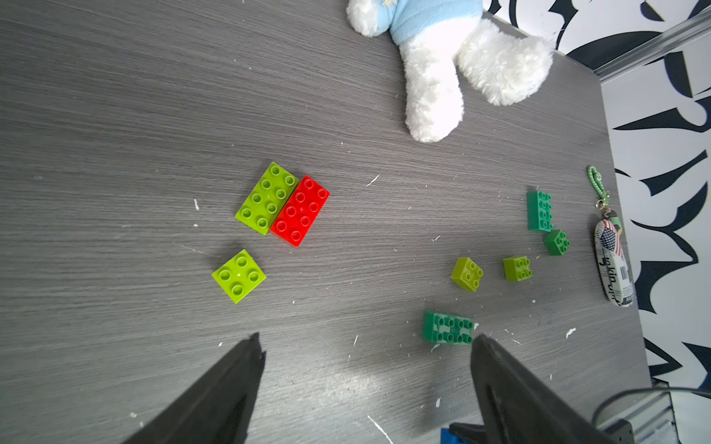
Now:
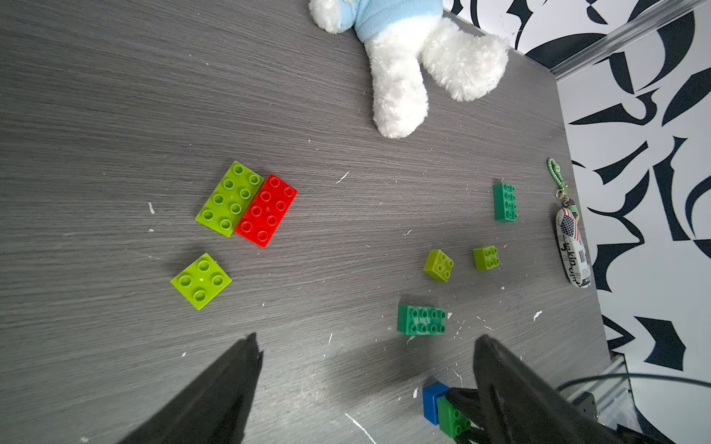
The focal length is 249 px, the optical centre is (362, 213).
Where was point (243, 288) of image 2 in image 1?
[276, 284]
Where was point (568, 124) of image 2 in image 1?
[612, 130]
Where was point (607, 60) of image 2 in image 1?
[661, 60]
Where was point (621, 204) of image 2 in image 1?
[672, 218]
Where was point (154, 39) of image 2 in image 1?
[204, 46]
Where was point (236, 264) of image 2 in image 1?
[270, 261]
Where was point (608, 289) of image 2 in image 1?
[652, 310]
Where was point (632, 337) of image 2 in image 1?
[679, 365]
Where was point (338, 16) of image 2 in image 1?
[375, 20]
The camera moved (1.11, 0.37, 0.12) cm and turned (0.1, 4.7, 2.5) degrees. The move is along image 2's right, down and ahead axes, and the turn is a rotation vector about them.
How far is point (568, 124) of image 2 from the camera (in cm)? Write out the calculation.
In image 1: (612, 130)
Lens distortion: small
Without the rotation = (612, 130) rotated by (-0.1, -4.7, -2.5) degrees = (570, 127)
Shift in y = 127 − 124 = 3 px, too small to triangulate
Depth by eye ≈ 71.4 cm
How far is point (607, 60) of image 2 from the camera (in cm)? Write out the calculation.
In image 1: (661, 60)
Lens distortion: small, but non-square pixels can throw off triangulation
Depth by eye ≈ 64.4 cm
